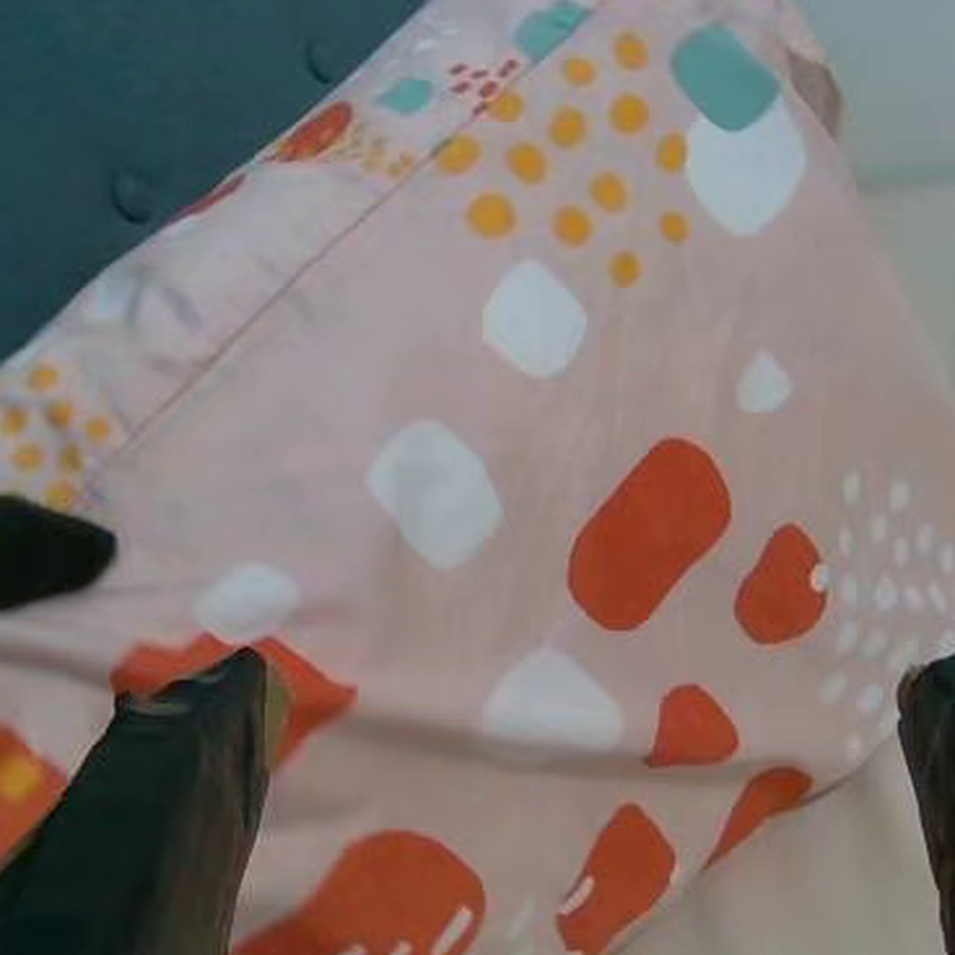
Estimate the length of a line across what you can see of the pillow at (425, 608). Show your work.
Physical size ~ 29.5 cm
Edge pixels: (138, 251), (665, 906)
Size in the image = sqrt((665 - 138)**2 + (906 - 251)**2) = 841 px
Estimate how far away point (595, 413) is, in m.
0.348
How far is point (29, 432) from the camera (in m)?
0.272
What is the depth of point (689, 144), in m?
0.378
